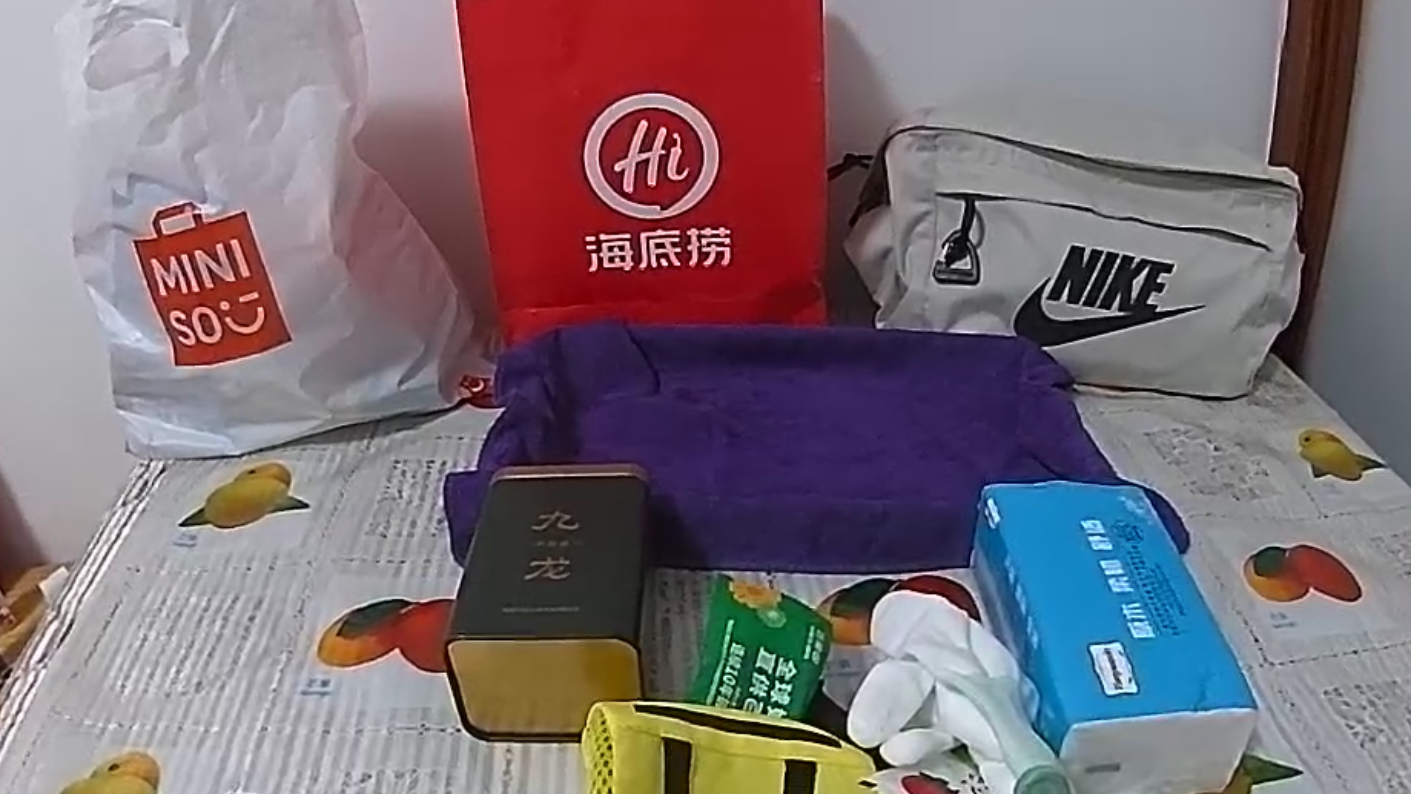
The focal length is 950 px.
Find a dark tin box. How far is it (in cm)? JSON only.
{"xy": [551, 599], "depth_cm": 37.4}
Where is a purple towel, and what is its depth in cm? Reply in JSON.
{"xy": [789, 430], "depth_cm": 58.4}
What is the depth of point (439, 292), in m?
0.598
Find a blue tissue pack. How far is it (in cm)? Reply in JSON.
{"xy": [1112, 645], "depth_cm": 34.8}
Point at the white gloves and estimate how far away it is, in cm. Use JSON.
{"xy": [928, 684], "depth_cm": 34.5}
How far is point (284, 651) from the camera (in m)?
0.440
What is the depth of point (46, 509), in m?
0.770
